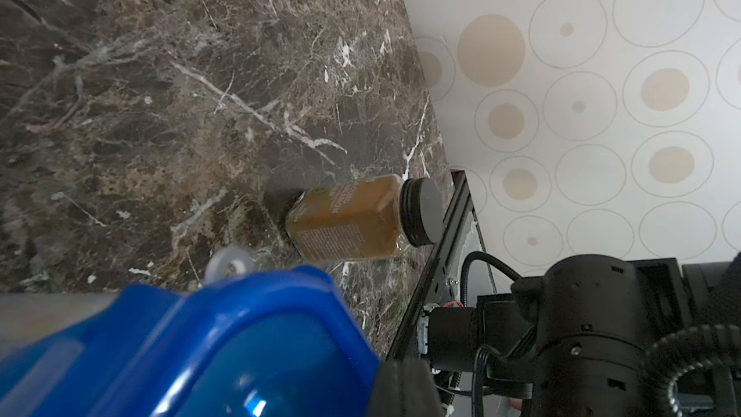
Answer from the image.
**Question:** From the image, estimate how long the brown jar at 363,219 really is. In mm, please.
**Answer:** 111 millimeters

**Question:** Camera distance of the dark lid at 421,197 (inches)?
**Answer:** 9.7 inches

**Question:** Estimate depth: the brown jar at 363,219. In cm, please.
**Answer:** 25.6 centimeters

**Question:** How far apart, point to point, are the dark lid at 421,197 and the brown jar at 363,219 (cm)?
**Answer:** 4.1 centimeters

